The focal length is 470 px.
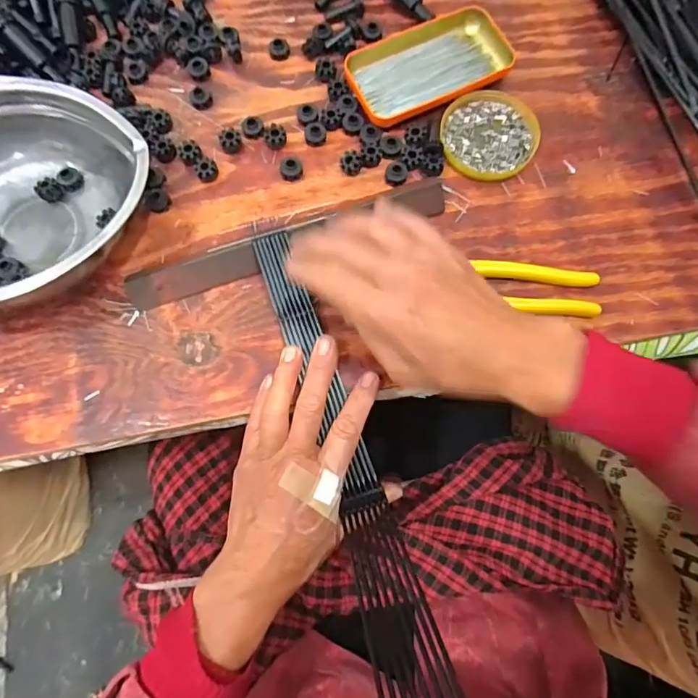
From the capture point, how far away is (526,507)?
44.3 centimetres

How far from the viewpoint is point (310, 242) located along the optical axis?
31.1cm

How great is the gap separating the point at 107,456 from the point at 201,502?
0.75 meters

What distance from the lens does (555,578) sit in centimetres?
42.1

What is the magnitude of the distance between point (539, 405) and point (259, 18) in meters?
0.45

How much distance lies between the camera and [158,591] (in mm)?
432

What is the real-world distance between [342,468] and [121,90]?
0.39m

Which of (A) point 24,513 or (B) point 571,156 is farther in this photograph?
(A) point 24,513

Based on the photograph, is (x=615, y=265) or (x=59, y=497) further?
(x=59, y=497)

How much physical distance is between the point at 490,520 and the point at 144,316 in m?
0.35

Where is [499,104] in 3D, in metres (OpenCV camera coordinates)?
(0.136, -0.220, 0.422)

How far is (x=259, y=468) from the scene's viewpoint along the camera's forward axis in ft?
1.07

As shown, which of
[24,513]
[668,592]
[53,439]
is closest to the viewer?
[53,439]

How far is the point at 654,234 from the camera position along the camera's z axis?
1.292ft

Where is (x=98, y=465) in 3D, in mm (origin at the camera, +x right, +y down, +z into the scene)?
(-580, 271, 1086)

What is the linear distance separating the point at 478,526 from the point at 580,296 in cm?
22.1

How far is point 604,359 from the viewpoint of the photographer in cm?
25.6

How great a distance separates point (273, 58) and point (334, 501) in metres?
0.40

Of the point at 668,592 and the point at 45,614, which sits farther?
the point at 45,614

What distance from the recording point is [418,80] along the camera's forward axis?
43.1 centimetres

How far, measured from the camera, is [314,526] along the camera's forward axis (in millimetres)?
315

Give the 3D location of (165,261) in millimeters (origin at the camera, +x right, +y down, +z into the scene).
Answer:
(-152, -72, 388)

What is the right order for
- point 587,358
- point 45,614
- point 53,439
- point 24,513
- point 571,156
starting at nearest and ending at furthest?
1. point 587,358
2. point 53,439
3. point 571,156
4. point 24,513
5. point 45,614
